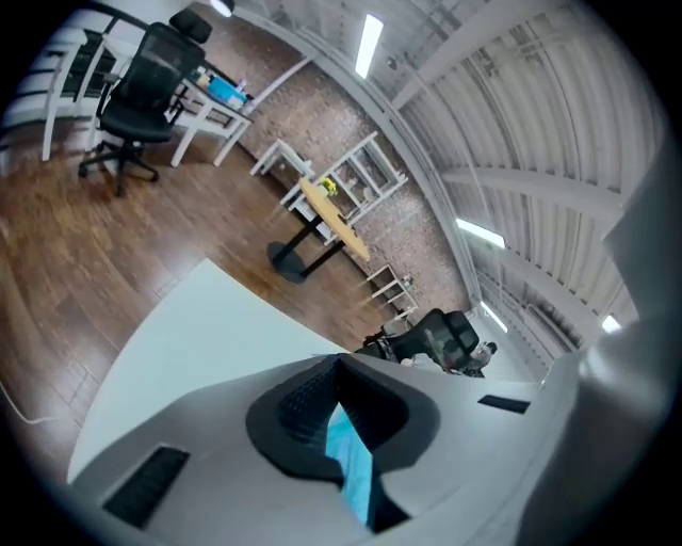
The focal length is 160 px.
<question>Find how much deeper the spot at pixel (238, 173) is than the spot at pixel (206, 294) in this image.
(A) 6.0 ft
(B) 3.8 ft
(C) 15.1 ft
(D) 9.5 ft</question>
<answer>A</answer>
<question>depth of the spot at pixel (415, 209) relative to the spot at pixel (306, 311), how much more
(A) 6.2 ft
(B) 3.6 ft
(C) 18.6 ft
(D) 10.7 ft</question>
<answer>A</answer>
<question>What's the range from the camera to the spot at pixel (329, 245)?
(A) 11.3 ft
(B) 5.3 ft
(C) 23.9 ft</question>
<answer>A</answer>
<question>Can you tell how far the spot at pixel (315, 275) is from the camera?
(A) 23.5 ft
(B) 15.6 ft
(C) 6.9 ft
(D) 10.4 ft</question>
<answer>C</answer>
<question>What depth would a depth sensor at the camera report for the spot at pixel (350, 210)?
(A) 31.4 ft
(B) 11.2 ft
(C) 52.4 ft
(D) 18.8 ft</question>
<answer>B</answer>
